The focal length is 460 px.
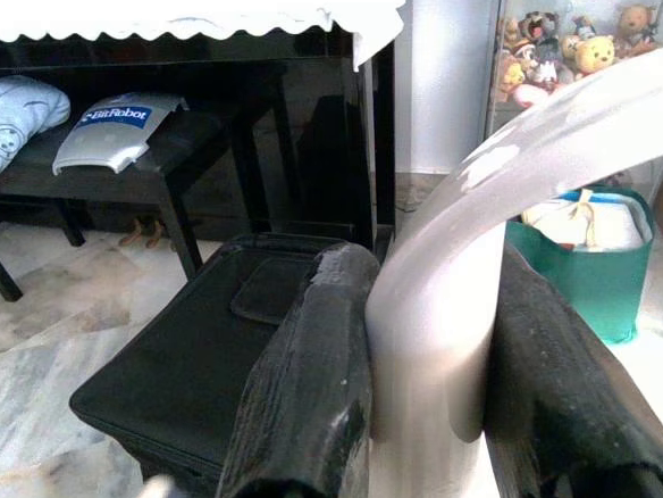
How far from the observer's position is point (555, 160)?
0.204 ft

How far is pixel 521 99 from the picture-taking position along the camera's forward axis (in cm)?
92.1

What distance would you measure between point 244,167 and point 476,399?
1.05 meters

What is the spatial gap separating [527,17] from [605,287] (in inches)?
25.71

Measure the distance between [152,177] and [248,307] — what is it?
28.2 cm

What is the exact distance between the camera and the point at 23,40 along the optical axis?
0.78 meters

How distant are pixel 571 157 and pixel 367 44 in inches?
23.88

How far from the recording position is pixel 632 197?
93.4cm

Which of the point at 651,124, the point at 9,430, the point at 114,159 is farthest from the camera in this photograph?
the point at 9,430

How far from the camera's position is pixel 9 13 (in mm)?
752

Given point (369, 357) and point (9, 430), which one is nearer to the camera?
point (369, 357)

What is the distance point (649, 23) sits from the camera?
0.98m

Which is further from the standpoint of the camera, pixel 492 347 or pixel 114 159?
pixel 114 159

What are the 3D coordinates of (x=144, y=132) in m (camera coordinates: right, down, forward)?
(-0.339, -0.212, 0.830)

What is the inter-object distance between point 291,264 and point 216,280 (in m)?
0.15

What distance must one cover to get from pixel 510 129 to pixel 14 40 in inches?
38.24

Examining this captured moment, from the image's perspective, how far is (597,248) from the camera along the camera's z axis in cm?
82.4

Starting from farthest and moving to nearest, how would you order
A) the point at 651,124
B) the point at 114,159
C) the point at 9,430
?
the point at 9,430 > the point at 114,159 > the point at 651,124

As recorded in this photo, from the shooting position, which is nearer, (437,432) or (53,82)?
(437,432)

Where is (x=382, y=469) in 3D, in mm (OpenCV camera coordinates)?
(9, 38, 78)

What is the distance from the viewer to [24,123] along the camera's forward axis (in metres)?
0.89

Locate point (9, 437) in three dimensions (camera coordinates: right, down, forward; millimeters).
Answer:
(-641, 375, 916)

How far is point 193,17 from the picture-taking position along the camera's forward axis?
0.67 meters
